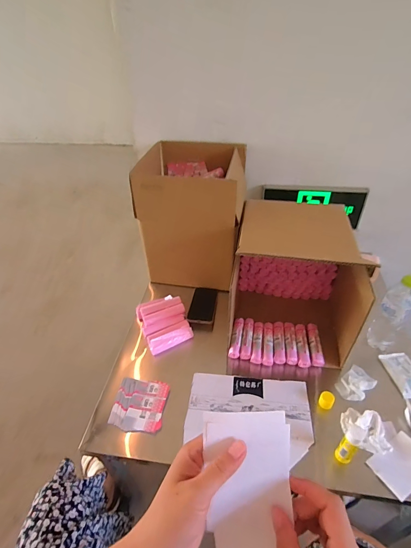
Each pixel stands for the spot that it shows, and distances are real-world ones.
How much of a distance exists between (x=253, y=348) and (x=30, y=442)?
916 mm

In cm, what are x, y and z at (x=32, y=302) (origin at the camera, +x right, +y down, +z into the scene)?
(-99.0, 16.5, 174.8)

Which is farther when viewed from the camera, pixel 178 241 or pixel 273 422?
pixel 178 241

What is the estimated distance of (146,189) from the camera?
2.784 feet

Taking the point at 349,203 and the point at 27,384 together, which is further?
the point at 27,384

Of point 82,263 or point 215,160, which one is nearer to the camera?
point 215,160

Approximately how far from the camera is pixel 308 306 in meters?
0.99

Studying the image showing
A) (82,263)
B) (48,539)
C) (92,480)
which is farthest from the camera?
(82,263)

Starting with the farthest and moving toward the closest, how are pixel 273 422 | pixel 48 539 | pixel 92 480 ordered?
pixel 92 480
pixel 48 539
pixel 273 422

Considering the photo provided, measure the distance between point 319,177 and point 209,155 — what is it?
0.40 metres

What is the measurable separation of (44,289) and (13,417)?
829mm

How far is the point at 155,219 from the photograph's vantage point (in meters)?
0.91

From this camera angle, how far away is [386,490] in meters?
0.60

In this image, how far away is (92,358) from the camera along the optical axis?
1300mm

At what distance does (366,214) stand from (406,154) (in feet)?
0.88

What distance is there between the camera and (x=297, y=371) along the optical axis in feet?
2.71

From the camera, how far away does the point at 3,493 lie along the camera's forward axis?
1.02 m

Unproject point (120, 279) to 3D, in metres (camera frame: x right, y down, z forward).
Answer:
(-0.518, 0.031, 1.855)

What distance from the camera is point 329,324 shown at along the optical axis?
0.92 meters

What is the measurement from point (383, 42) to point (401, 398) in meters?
1.09

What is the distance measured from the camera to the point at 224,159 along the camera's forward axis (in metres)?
1.02

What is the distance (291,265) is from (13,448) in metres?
1.17

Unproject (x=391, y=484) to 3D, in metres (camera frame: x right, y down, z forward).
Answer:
(0.366, 0.415, 0.602)
